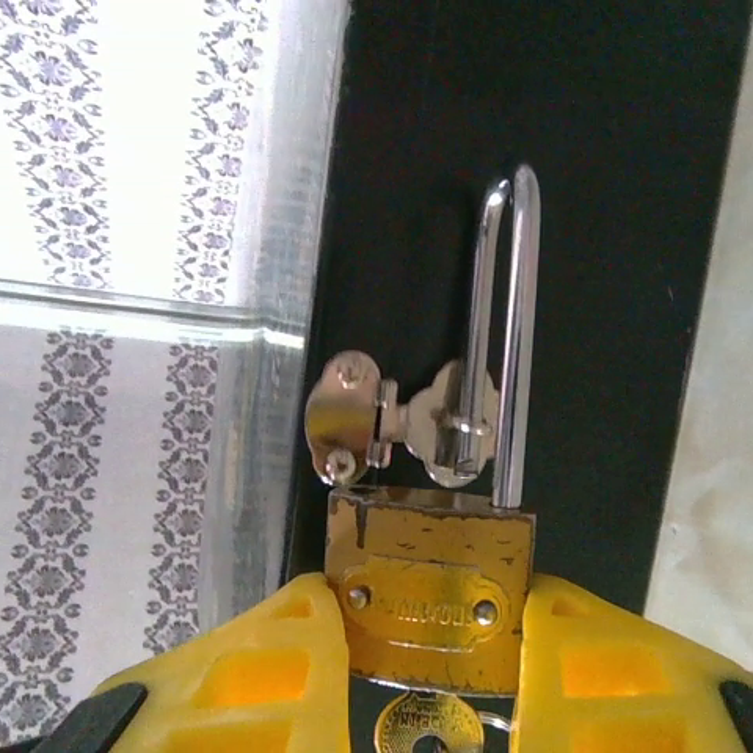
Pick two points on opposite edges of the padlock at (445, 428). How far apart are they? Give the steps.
Physical size ≈ 3.5 cm
Edge pixels: (306, 427), (524, 430)
Size in pixels = √((524 - 306)² + (430 - 427)²) = 218 px
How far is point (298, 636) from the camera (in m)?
0.073
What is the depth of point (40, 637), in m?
0.608
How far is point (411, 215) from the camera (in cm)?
10.5
